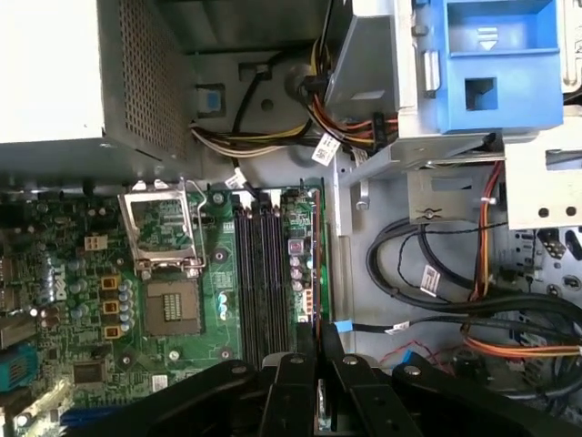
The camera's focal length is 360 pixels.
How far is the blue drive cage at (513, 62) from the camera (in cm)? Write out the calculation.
Real size ≈ 4.0 cm
Endpoints: (439, 66), (559, 60)
Size in pixels = √((559 − 439)² + (66 − 60)²) = 120 px
Depth = focal length × real size ÷ size in pixels = 360 × 4.0 ÷ 120 = 12.0 cm
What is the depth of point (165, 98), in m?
0.199
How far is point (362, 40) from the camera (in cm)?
14.5
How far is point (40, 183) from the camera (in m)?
0.247
